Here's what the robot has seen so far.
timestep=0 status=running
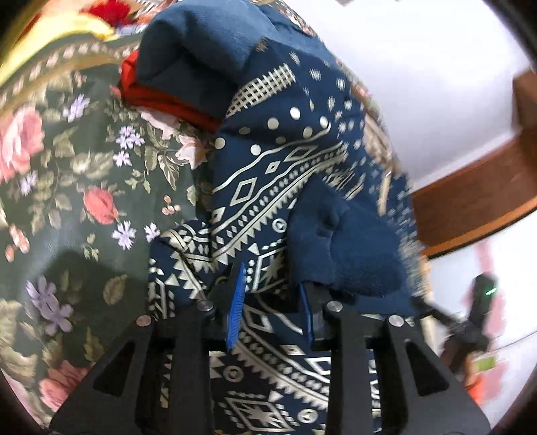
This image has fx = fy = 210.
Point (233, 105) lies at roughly 0.12 metres from the camera.
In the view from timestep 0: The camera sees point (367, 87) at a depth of 1.15 metres.
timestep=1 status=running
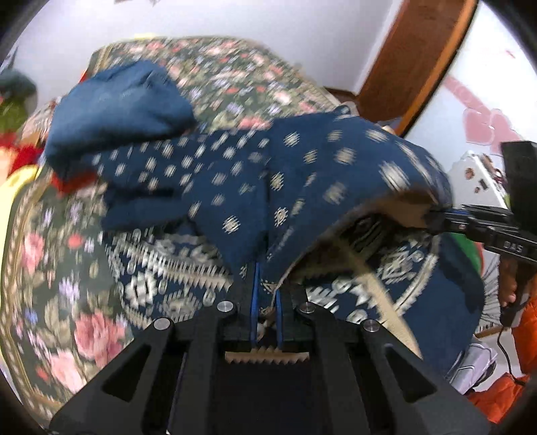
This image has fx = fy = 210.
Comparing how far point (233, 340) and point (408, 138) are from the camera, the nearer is point (233, 340).
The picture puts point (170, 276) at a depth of 0.19 metres.
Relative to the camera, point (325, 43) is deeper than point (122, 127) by 1.10 metres.
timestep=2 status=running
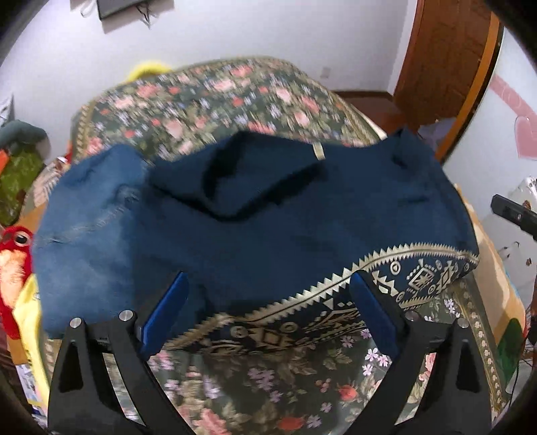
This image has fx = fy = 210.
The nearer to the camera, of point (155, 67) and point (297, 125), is point (297, 125).
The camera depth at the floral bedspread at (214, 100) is 0.40 metres.
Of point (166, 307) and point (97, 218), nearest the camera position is point (166, 307).
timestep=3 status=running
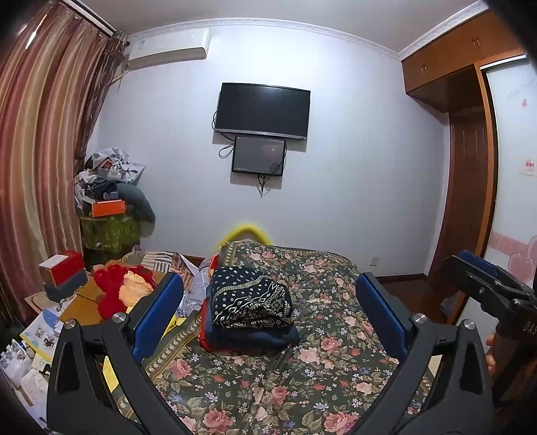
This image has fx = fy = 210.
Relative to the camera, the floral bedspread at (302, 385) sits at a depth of 0.32 metres.
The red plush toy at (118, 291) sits 0.50 metres from the camera.
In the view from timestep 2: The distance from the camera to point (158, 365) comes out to 0.17 metres.
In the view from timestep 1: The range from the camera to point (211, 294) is 0.16 metres.
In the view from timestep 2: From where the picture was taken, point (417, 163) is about 0.23 metres away.
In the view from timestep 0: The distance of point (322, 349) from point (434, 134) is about 2.09 metres.
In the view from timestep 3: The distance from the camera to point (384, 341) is 0.07 metres.
